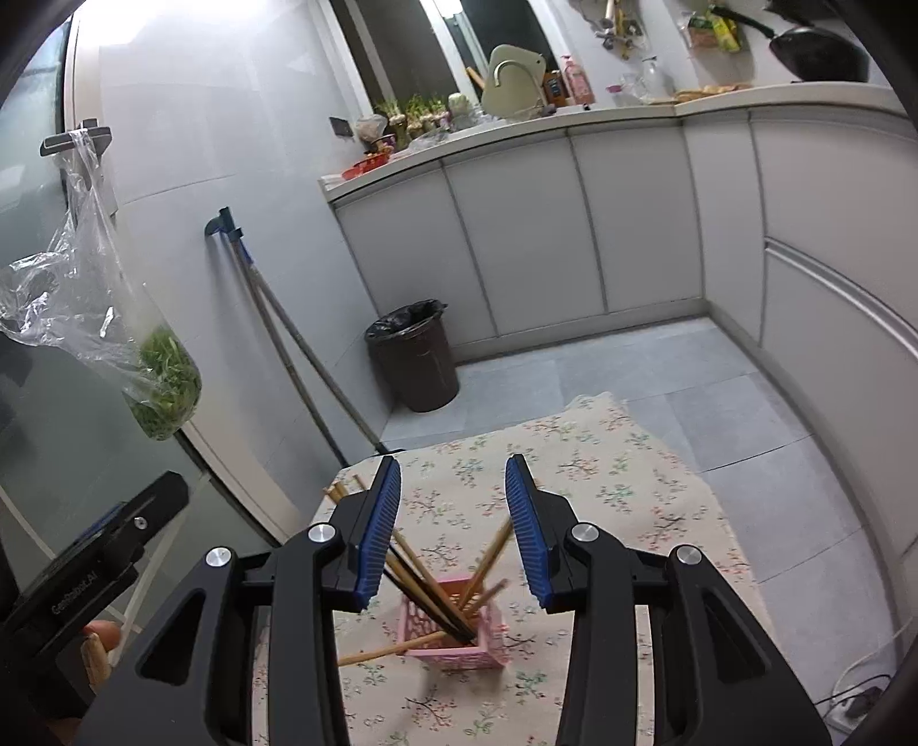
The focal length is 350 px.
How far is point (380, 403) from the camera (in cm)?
117.5
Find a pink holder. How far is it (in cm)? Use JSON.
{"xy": [489, 653], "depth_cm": 23.2}
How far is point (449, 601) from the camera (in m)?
0.274
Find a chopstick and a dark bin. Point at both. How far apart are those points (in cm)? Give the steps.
Chopstick: at (495, 550), depth ≈ 23.8 cm
Dark bin: at (409, 345), depth ≈ 103.7 cm
Offset in the image plane ≈ 27.6 cm
Depth offset = 103.7 - 23.8 = 79.9 cm
Distance = sqrt(offset in the image plane^2 + depth offset^2) = sqrt(27.6^2 + 79.9^2) = 84.5 cm
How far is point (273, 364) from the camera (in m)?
0.726
